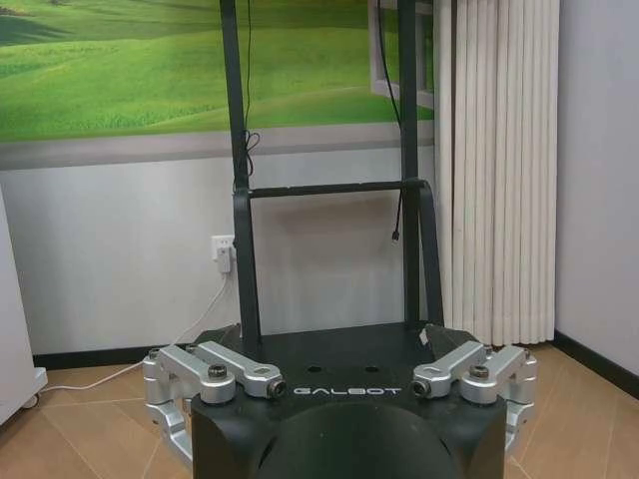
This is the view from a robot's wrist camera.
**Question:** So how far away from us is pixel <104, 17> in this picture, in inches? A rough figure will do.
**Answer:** Around 46 in.

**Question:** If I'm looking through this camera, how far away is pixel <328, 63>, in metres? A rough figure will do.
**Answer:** Its depth is about 1.25 m.

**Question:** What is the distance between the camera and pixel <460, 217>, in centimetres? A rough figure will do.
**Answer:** Approximately 121 cm.

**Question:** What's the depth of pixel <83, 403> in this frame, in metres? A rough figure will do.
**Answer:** It's about 1.14 m away.

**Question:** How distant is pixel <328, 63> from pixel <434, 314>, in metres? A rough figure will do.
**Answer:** That's roughly 0.84 m.

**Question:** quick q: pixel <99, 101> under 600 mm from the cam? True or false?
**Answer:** False

